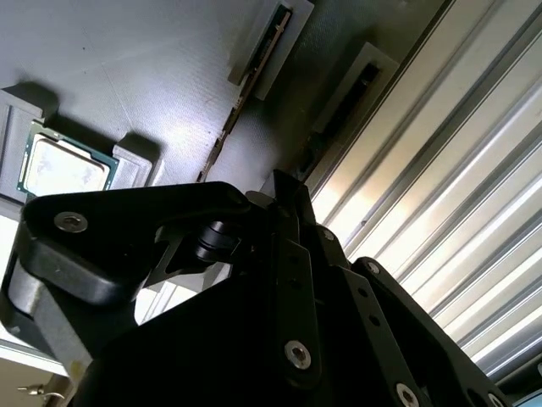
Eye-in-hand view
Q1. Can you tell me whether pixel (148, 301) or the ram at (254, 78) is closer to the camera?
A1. The ram at (254, 78)

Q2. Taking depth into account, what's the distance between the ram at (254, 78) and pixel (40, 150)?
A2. Roughly 9.8 centimeters

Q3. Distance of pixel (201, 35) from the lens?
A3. Roughly 13.2 centimeters

